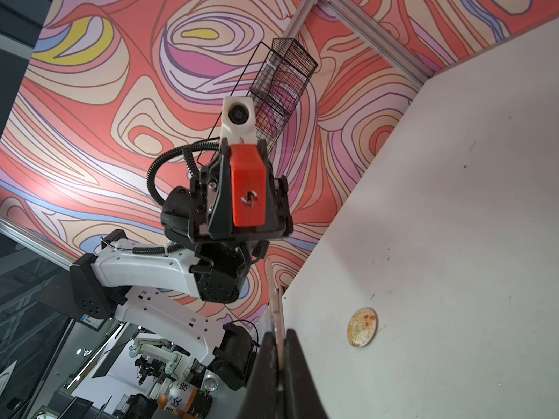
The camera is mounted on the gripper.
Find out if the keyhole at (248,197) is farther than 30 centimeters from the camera No.
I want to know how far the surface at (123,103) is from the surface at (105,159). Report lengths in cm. It comes to 16.4 centimeters.
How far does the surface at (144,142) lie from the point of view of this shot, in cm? It's about 68.7 centimeters away.
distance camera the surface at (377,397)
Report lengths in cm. Looks like 28.0 centimeters.
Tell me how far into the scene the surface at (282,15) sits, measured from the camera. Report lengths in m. Approximately 0.638 meters.
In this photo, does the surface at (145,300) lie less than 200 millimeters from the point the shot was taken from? No.
